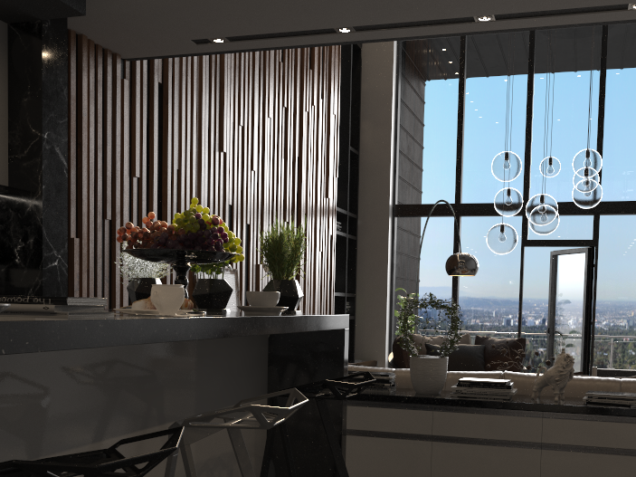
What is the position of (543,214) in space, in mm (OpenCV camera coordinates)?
(1688, -179, 5979)

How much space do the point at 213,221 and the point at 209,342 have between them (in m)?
0.38

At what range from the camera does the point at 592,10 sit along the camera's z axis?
4.05 m

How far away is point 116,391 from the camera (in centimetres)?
197

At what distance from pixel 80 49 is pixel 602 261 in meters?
7.17

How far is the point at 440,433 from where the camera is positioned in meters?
4.14

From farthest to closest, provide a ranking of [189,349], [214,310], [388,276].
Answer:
[388,276] > [214,310] > [189,349]

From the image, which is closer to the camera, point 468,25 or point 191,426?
point 191,426

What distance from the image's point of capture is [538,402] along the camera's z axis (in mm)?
4045

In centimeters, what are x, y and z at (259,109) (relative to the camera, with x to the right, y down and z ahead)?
(-50, -108, 705)

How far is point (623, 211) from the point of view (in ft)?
31.6

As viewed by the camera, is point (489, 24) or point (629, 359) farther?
point (629, 359)

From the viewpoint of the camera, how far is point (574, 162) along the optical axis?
20.6ft

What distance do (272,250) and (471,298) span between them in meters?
7.85

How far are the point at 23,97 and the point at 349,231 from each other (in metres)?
6.68

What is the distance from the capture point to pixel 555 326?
1040cm

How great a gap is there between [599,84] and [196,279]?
6410mm

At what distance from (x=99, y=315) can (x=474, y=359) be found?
23.6ft

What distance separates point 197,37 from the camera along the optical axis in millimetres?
4631

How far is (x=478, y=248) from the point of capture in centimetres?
1027

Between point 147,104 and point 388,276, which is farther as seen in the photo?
point 388,276

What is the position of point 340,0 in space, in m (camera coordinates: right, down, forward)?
(0.11, -1.13, 4.02)

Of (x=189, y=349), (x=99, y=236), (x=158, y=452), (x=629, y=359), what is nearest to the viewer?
(x=158, y=452)
